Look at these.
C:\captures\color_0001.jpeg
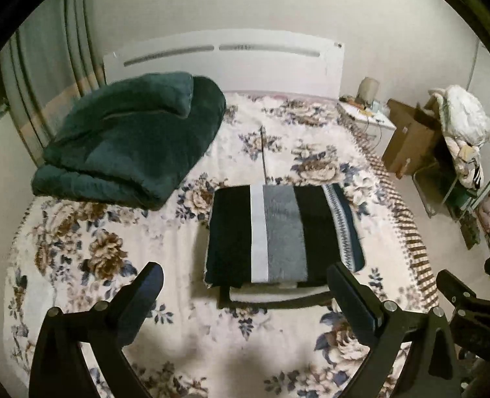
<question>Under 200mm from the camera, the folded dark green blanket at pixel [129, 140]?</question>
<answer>No.</answer>
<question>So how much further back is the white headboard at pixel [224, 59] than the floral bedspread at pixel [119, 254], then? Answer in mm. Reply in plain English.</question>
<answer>Depth difference is 612mm.</answer>
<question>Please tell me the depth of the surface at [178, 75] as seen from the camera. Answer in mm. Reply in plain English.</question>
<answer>It's roughly 800mm from the lens.</answer>
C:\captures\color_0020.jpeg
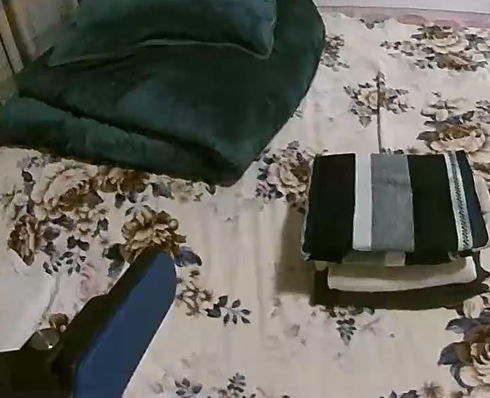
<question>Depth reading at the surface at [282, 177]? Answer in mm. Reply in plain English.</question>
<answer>Approximately 934mm.</answer>
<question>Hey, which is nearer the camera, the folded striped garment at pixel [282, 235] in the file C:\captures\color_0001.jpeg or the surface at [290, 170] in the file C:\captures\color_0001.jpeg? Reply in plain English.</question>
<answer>Closer: the folded striped garment at pixel [282, 235] in the file C:\captures\color_0001.jpeg</answer>
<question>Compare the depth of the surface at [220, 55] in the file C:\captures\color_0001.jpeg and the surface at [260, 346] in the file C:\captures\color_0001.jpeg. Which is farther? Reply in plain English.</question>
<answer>The surface at [220, 55] in the file C:\captures\color_0001.jpeg is the farther one.</answer>
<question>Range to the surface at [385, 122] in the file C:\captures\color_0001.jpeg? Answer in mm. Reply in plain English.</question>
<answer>Roughly 1137mm.</answer>
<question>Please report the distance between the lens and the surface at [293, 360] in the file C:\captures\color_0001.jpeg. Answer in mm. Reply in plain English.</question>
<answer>Close to 314mm.</answer>
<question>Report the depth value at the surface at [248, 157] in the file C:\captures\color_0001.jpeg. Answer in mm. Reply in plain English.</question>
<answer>Close to 735mm.</answer>
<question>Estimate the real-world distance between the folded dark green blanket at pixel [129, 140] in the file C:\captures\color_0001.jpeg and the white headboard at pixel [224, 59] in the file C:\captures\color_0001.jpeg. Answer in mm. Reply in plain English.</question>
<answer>Approximately 928mm.</answer>
